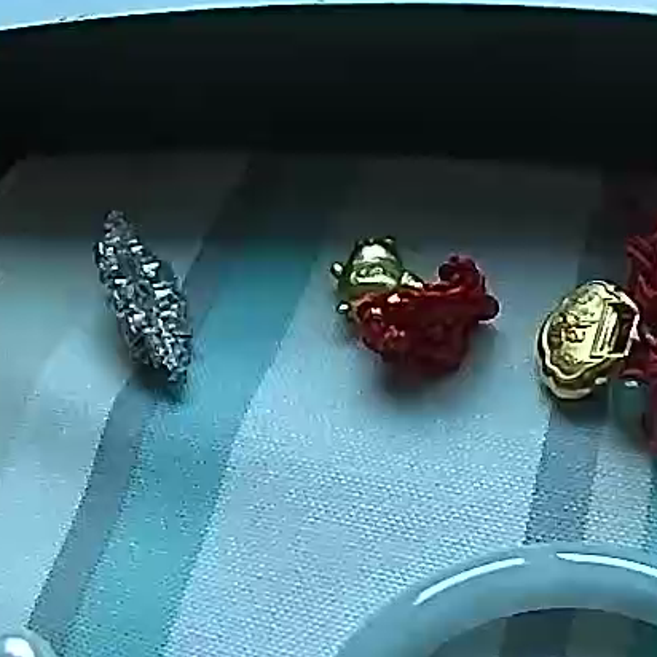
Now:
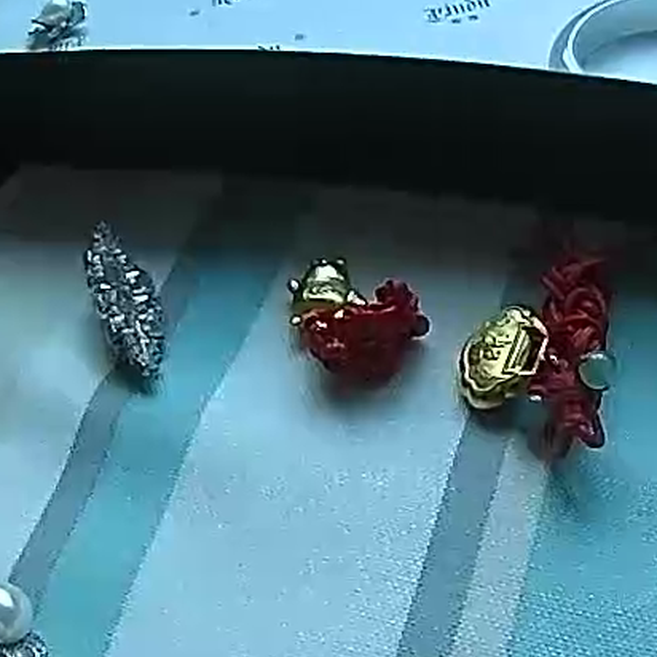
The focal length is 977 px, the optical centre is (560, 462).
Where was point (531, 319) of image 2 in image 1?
[618, 294]
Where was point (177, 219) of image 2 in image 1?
[200, 205]
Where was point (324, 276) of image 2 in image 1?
[372, 257]
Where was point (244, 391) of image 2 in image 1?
[290, 392]
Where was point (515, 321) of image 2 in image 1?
[600, 297]
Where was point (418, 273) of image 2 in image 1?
[481, 250]
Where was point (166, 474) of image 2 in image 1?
[205, 492]
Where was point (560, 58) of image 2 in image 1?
[614, 10]
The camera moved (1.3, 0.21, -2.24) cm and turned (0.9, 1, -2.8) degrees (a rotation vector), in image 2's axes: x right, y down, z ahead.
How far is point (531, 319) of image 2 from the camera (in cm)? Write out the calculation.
Same point in image 1: (618, 294)
Lens distortion: small
With the camera's turn undone = (618, 294) rotated by (-0.9, -1, 2.8) degrees = (609, 313)
Parallax in x = 609 − 531 = 78 px
Pixels from centre = 609 − 560 = 49 px
Depth = (focal length × move right − pixels from centre × move ahead) ÷ parallax = (977 × 1.3 − 49 × (-2.24)) ÷ 78 = (1270.1 − (-109.76)) ÷ 78 = 1379.86 ÷ 78 = 17.7 cm
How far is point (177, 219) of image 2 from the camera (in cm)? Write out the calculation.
Same point in image 1: (200, 205)
Lens distortion: too large to triangulate
Depth by eye ≈ 20.8 cm
